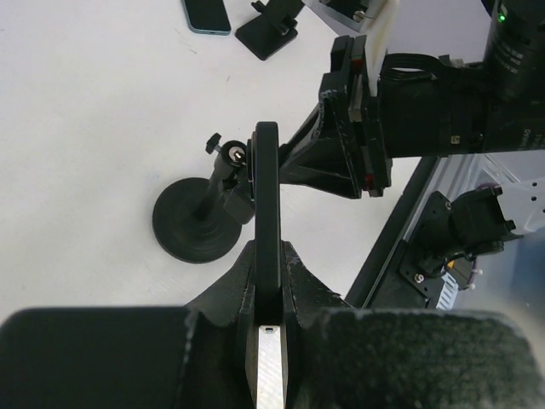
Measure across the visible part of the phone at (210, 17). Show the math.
Actual size ≈ 6.9 cm
Endpoints: (186, 17), (227, 17)
Size in pixels = 227 - 186 = 41 px
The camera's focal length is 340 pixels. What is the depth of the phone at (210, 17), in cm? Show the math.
Depth = focal length × actual size / size in pixels = 340 × 6.9 / 41 = 57.2 cm
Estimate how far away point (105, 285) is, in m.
0.36
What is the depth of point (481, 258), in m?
0.60
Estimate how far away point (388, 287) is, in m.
0.50
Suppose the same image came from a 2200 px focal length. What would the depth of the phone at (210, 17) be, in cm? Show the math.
Depth = focal length × actual size / size in pixels = 2200 × 6.9 / 41 = 370.2 cm
